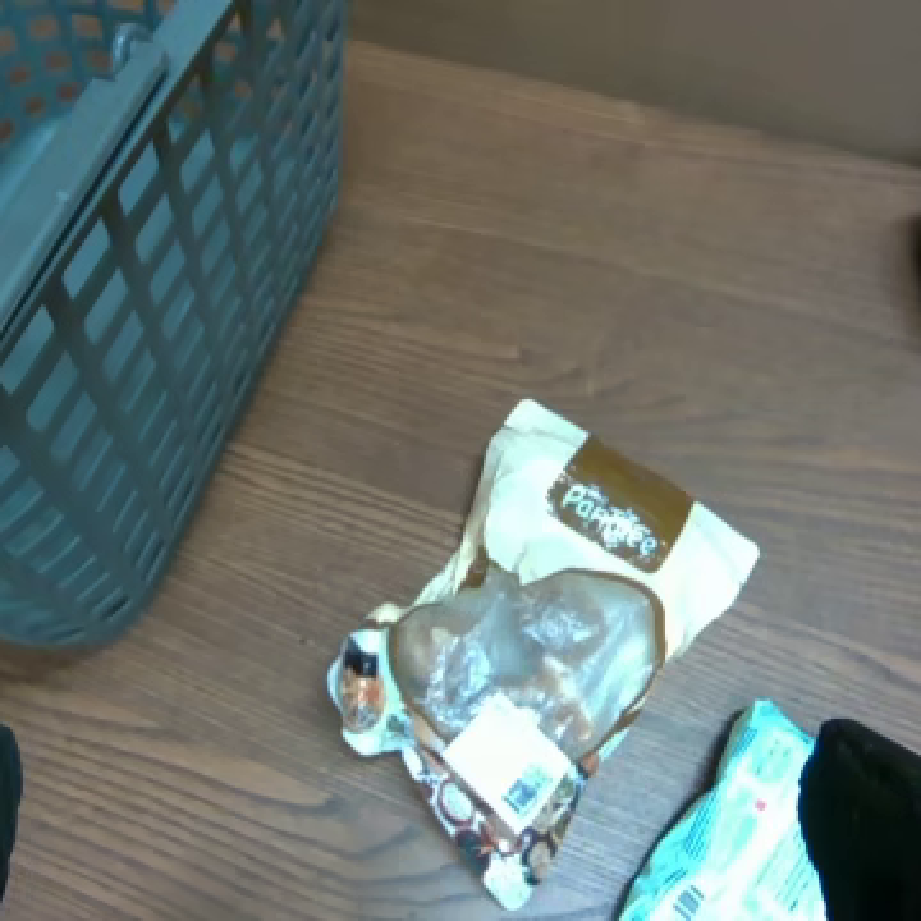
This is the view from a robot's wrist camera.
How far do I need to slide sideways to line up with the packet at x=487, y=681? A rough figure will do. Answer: right 0.04 meters
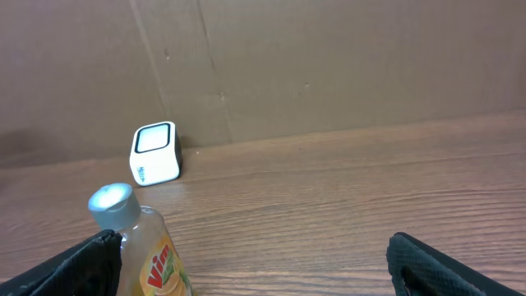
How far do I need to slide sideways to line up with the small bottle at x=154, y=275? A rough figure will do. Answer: left 0.09 meters
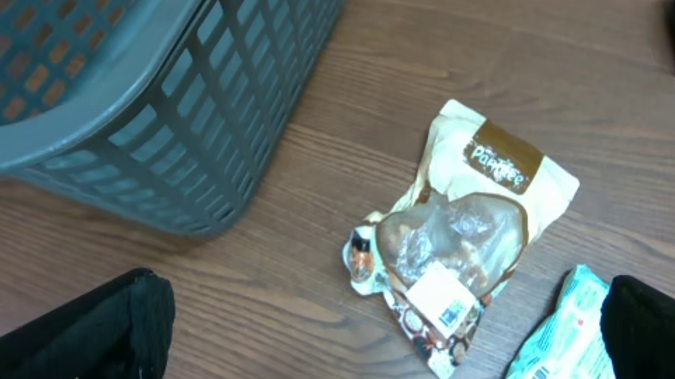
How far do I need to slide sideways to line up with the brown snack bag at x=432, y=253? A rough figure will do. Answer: right 0.04 meters
